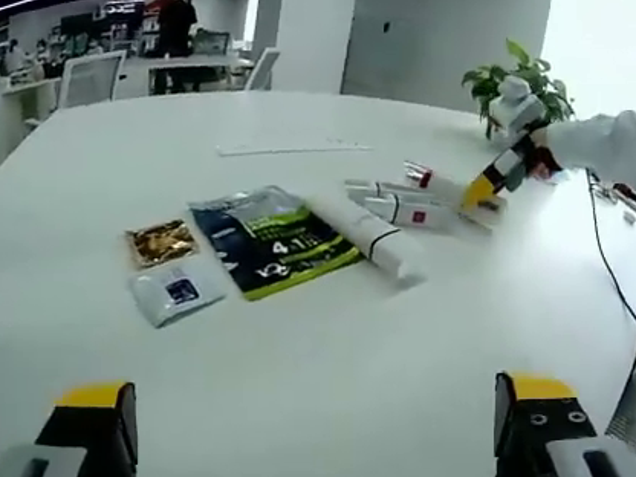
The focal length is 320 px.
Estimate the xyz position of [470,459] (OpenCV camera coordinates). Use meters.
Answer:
(0.095, 0.138, 0.151)

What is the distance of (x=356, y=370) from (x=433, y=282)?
5.18 inches

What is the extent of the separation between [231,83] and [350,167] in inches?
114.67

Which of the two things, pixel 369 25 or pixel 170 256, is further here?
pixel 369 25

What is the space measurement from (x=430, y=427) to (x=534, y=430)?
0.423 feet

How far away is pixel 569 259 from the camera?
37.5cm

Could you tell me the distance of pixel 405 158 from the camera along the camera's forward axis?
0.602 meters

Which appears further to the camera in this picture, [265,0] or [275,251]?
[265,0]

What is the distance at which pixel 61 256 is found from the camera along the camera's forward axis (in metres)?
0.241

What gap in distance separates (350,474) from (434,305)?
0.548ft

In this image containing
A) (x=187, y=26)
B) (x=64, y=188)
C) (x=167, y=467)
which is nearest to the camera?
(x=167, y=467)

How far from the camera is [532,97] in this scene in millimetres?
336

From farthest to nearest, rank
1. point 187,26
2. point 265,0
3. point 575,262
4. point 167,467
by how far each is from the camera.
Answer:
point 187,26, point 265,0, point 575,262, point 167,467

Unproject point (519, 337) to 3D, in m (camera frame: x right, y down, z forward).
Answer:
(0.182, 0.090, 0.243)

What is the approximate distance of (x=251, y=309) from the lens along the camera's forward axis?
239 mm

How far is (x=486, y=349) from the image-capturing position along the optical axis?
0.230 metres

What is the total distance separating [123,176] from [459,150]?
0.738 meters

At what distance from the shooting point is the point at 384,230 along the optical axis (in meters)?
0.303

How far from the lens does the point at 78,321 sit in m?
0.191

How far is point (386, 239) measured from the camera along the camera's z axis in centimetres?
29.3

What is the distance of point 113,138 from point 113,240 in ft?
1.182

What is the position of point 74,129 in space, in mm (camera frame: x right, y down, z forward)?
(-548, -242, 545)

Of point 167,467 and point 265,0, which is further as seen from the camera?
point 265,0
